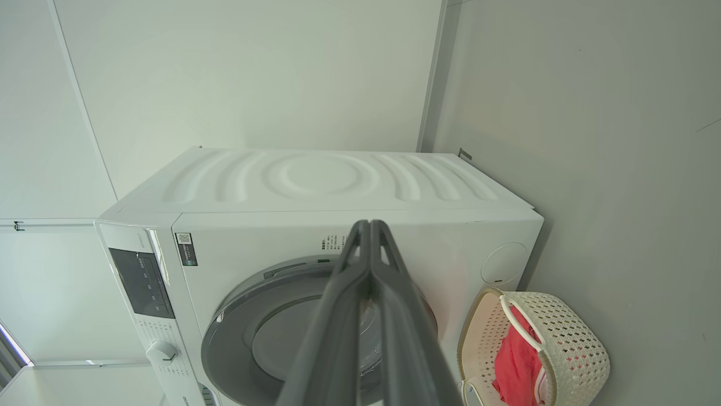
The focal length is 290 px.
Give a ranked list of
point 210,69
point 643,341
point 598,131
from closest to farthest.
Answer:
point 643,341 → point 598,131 → point 210,69

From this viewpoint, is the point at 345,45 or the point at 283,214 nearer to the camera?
the point at 283,214

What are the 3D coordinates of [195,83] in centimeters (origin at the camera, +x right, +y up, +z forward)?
(-52.0, 37.5, 91.3)

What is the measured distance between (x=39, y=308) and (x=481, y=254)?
165.5 centimetres

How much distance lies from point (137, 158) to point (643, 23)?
131.1 centimetres

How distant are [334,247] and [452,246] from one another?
224mm

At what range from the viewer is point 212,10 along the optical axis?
0.848 meters

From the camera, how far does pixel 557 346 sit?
15.84 inches

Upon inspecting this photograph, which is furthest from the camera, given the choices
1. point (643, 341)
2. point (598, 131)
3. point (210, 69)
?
point (210, 69)

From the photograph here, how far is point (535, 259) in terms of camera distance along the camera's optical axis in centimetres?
61.2

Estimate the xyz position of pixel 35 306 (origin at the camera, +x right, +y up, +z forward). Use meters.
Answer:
(-1.323, -0.415, 1.044)

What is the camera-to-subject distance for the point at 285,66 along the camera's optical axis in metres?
0.939

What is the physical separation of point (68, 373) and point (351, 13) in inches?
74.53

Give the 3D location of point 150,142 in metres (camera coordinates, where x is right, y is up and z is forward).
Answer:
(-0.715, 0.205, 0.964)

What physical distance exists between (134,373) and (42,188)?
88.4 cm

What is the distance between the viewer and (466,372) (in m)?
0.638

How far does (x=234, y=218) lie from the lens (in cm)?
49.3

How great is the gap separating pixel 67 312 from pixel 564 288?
171.7 centimetres

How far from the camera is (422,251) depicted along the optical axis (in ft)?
1.750

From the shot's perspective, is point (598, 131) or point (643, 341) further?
point (598, 131)

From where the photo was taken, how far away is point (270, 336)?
0.581m

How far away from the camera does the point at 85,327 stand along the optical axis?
1114 millimetres

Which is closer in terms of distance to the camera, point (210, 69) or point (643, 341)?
point (643, 341)
